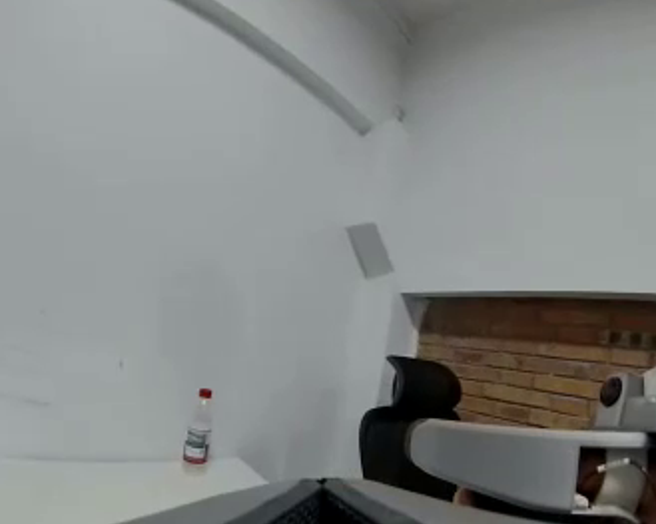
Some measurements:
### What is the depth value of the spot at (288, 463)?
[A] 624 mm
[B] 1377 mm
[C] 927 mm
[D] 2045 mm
[C]

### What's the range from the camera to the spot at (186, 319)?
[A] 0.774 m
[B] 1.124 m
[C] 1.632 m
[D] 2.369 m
[A]

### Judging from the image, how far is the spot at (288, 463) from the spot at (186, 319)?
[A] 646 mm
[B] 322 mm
[A]

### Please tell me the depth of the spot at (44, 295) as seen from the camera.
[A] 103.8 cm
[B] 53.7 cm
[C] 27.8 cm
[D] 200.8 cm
[B]

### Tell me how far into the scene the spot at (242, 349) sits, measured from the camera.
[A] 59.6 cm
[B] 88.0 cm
[B]

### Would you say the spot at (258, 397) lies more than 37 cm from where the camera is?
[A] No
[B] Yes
[B]

